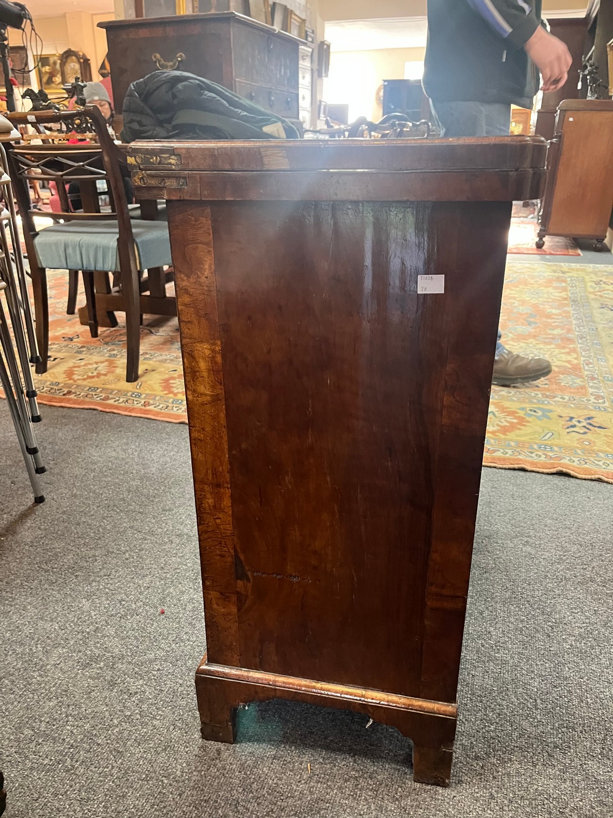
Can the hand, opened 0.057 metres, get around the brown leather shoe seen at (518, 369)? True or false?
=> False
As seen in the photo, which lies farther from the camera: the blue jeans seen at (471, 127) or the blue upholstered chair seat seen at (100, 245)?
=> blue upholstered chair seat
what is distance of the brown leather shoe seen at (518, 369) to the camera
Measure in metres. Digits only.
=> 2.93
